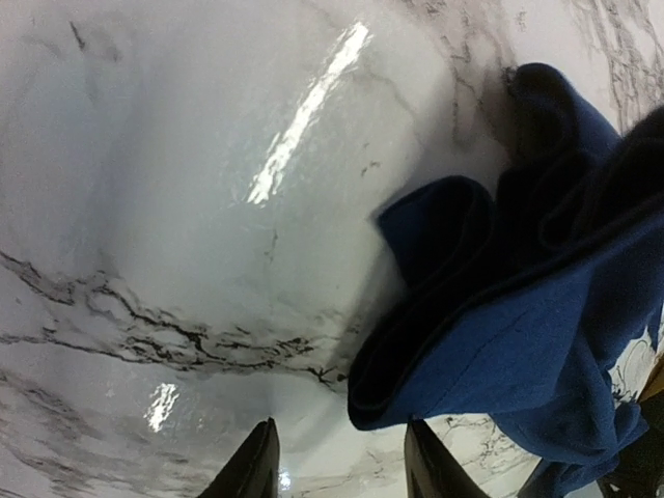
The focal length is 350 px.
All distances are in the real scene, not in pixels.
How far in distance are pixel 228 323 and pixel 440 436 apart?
0.119m

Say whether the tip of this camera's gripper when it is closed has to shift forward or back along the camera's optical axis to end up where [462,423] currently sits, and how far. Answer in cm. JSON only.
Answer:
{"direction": "forward", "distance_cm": 5.4}

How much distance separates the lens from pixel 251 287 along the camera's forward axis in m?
0.080

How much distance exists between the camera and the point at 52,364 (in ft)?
0.218

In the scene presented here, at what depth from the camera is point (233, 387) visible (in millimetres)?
89

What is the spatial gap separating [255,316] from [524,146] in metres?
0.092

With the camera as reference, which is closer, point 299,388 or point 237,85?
point 237,85

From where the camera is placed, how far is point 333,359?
9.8 centimetres

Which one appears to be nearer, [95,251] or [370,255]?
[95,251]

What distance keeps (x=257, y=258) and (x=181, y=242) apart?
0.018 metres

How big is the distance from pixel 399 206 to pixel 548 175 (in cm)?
4.0

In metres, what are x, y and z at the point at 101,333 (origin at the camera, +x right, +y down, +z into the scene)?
(-0.057, 0.019, 0.069)

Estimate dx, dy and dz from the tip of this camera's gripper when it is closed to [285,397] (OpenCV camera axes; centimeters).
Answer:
(-1.7, -1.1, 0.5)

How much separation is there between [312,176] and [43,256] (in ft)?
0.210

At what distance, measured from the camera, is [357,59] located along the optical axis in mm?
68

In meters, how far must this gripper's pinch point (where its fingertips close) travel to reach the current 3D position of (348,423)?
0.022

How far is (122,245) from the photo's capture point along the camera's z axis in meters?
0.065

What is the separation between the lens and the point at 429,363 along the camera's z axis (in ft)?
0.268

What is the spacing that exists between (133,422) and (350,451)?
0.081 metres

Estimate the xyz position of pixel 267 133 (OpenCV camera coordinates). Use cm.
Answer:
(-1.5, -2.5, 6.8)

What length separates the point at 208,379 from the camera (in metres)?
0.085

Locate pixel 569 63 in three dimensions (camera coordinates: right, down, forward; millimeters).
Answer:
(79, -66, 89)

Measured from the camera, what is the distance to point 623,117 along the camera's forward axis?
0.112 m

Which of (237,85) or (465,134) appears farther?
(465,134)

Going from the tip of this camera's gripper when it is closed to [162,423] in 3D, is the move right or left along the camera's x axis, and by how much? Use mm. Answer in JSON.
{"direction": "left", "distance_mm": 53}
